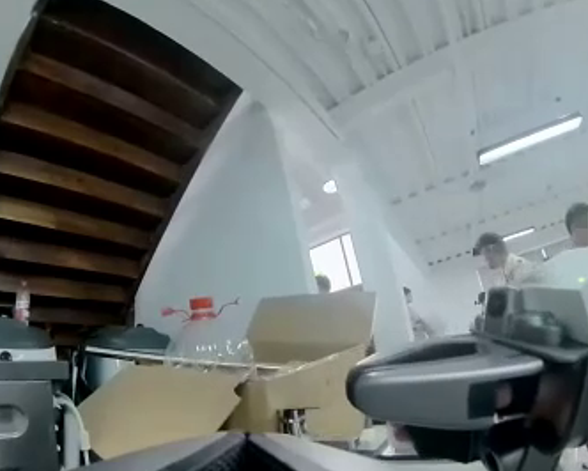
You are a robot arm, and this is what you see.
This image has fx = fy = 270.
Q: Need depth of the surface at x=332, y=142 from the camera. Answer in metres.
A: 2.2 metres
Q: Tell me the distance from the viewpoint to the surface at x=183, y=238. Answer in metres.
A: 1.8 metres
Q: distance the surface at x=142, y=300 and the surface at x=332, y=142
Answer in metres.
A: 2.0 metres
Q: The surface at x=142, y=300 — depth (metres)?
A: 2.0 metres
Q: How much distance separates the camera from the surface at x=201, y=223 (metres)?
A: 1.8 metres
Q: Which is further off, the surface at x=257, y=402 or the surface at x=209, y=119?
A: the surface at x=209, y=119
